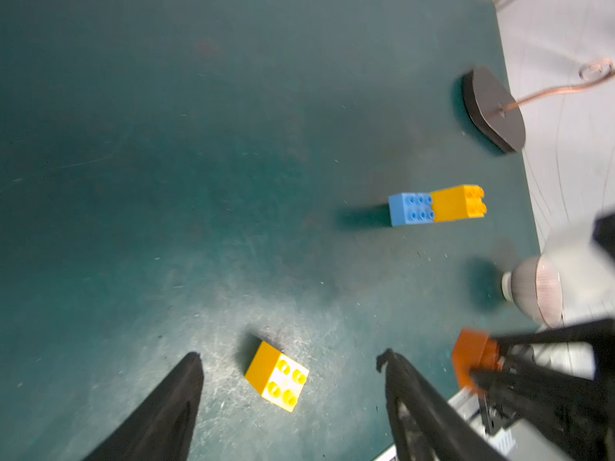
Please determine how far apart the surface at [461, 184] and the surface at [63, 121] are. 52.1 centimetres
Please determine how far apart the surface at [488, 226] and the surface at [561, 372] are. 37.1 centimetres
Please determine how far apart the surface at [491, 175] and the surface at [353, 195] are. 37.1 centimetres
Would you say the surface at [488, 226] sits under 23 centimetres away from the camera? True or false? False
